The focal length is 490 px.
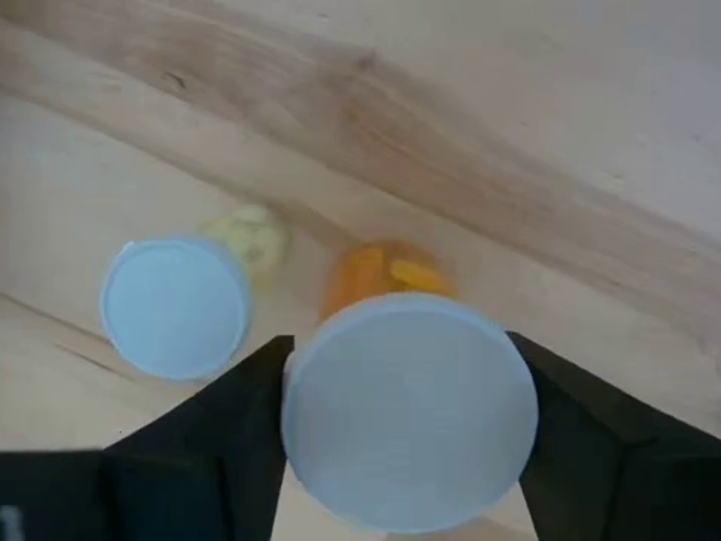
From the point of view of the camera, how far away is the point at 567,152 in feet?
0.434

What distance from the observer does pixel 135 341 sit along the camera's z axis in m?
0.083

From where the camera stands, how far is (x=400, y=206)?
0.448ft

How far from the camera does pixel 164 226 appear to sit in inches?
5.45

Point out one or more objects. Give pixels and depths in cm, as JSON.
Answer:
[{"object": "smaller pale bottle", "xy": [177, 305], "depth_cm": 8.1}, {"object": "white cap", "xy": [406, 409], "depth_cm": 7.9}]

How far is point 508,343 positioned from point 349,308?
2.6 centimetres

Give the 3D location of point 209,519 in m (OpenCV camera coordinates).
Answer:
(-0.020, 0.032, 0.062)

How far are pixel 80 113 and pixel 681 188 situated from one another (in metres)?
0.165

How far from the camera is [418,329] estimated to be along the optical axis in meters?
0.077

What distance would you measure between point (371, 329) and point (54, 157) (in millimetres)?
112

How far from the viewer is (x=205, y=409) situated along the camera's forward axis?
0.226 feet

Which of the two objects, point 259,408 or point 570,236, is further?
point 570,236

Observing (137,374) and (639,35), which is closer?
(639,35)

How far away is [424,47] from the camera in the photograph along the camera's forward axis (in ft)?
0.412

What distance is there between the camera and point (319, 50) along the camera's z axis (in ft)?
0.413

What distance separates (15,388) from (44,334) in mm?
23

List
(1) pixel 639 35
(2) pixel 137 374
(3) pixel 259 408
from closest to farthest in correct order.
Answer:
(3) pixel 259 408
(1) pixel 639 35
(2) pixel 137 374

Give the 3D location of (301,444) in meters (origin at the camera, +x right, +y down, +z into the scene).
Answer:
(-0.010, 0.029, 0.080)
